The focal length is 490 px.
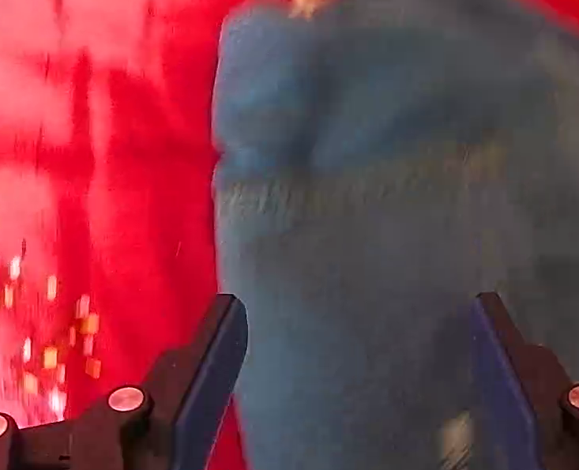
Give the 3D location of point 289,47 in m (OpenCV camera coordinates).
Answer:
(-0.001, -0.059, 0.147)

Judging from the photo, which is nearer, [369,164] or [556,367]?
[556,367]

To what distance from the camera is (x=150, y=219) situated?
154mm

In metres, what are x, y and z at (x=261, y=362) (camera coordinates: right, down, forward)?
(-0.008, 0.036, 0.135)

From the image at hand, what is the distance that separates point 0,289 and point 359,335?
0.12 m

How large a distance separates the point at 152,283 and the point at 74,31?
0.10 m

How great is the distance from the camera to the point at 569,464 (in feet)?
0.20

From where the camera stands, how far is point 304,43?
0.15 metres

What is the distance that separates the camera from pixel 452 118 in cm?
14.5

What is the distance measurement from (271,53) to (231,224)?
0.182 ft

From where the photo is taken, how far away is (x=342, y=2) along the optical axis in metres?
0.16

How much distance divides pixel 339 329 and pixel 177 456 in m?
0.07

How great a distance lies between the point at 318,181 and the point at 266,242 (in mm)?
23

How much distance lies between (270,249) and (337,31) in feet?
0.24

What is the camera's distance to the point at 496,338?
0.302 ft

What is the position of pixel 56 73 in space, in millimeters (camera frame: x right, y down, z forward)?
(-89, -57, 160)

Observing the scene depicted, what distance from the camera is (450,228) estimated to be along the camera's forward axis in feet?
0.46

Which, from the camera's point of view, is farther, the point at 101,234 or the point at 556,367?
the point at 101,234

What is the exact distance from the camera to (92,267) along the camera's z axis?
0.15m

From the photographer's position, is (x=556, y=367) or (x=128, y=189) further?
(x=128, y=189)

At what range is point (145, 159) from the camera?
0.519ft
